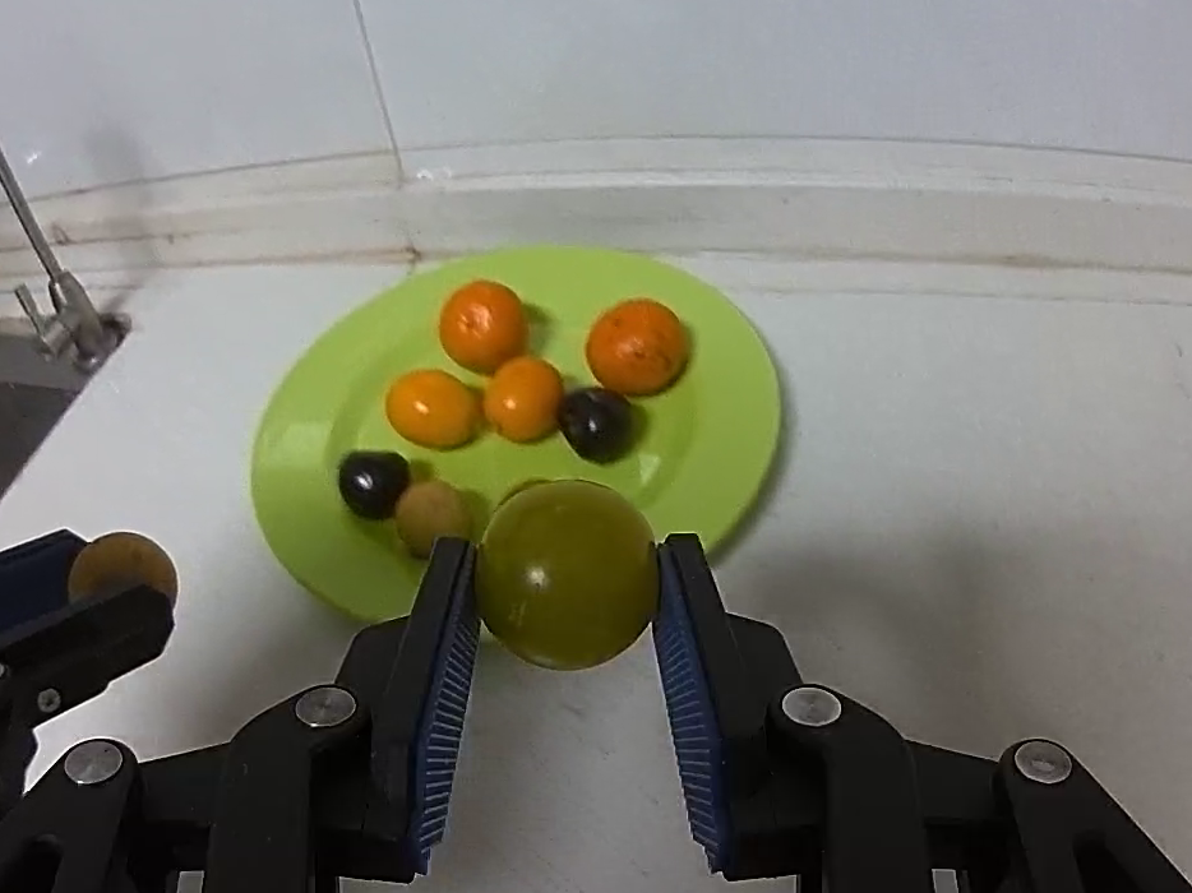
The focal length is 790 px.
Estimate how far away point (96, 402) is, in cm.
39.7
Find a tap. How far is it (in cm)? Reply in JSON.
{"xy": [75, 324], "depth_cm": 43.5}
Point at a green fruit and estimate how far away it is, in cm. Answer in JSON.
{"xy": [564, 565], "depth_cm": 10.8}
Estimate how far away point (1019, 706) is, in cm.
20.1
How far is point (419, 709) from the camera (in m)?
0.075
